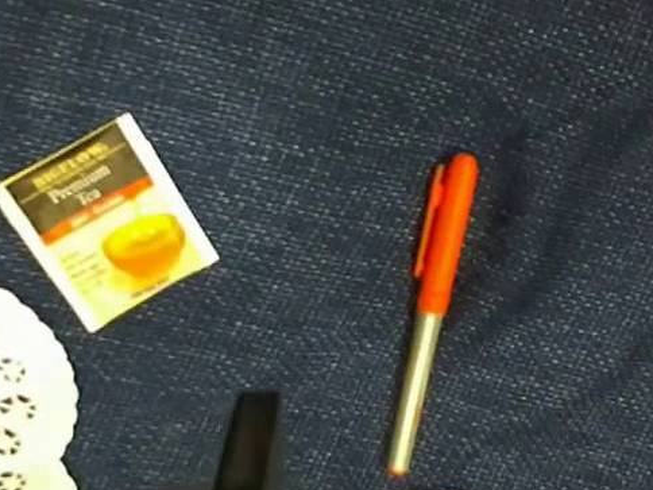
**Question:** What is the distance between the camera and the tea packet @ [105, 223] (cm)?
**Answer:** 36.0

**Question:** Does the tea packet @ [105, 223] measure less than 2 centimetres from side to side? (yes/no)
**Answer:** no

